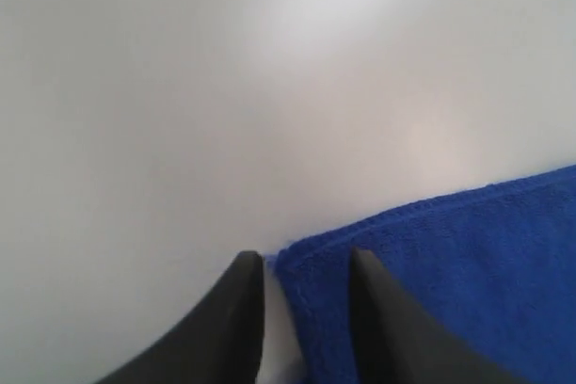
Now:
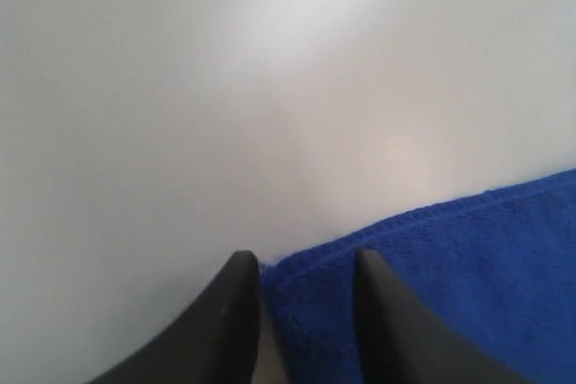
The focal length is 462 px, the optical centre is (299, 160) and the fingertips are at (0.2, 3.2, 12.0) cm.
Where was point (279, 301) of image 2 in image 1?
[289, 279]
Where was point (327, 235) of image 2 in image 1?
[333, 222]
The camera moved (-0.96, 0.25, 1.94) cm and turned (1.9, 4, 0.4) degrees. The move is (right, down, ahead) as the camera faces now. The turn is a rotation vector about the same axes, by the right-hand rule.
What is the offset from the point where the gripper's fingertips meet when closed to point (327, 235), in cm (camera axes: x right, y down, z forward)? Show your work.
Same point in image 1: (333, 222)
Lens distortion: small
Corrected for the turn = (333, 222) rotated by (-1.9, -4, -0.4) degrees = (301, 237)
Shift in x = 301 - 327 = -26 px
Pixels from centre = 301 - 299 = 2 px
Depth = (focal length × move right - pixels from centre × move ahead) / shift = (462 × (-0.96) - 2 × 1.94) / (-26) = (-443.52 - 3.88) / (-26) = -447.4 / (-26) = 17.2 cm
Right of the camera = (x - centre x) × depth / focal length = (327 - 299) × 17.2 / 462 = 1.0 cm
Down from the camera = (y - centre y) × depth / focal length = (235 - 160) × 17.2 / 462 = 2.8 cm
Offset = (right, down, depth) - fingertips = (1.0, 2.8, 17.2) - (0.2, 3.2, 12.0) = (0.8, -0.4, 5.2) cm
Between the fingers? no
